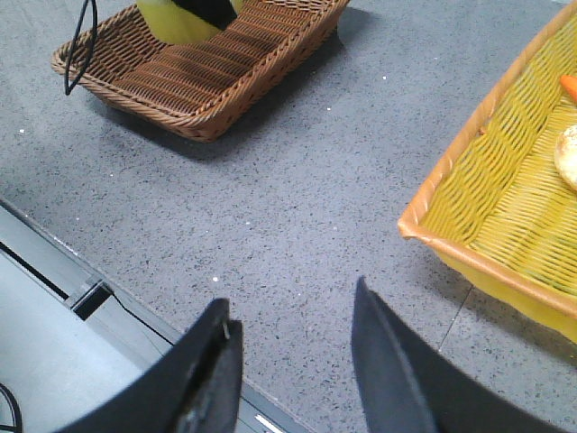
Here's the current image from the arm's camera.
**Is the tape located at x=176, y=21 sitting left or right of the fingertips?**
My answer: left.

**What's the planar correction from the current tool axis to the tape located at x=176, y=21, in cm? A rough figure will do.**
The gripper should go 12 centimetres to the left and 9 centimetres up.

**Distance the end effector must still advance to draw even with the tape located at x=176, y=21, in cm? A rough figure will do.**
About 39 centimetres.

